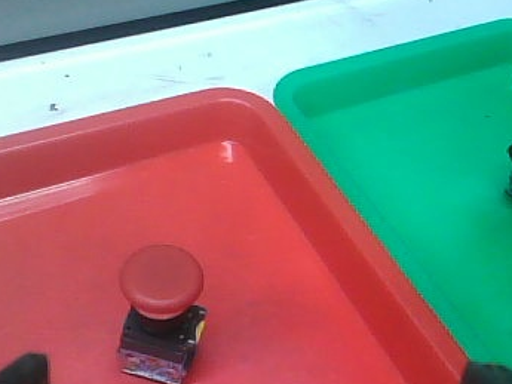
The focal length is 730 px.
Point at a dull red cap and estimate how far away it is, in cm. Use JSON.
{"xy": [161, 276], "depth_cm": 33.0}
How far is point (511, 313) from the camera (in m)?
0.435
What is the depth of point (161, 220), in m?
0.450
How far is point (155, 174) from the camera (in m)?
0.474
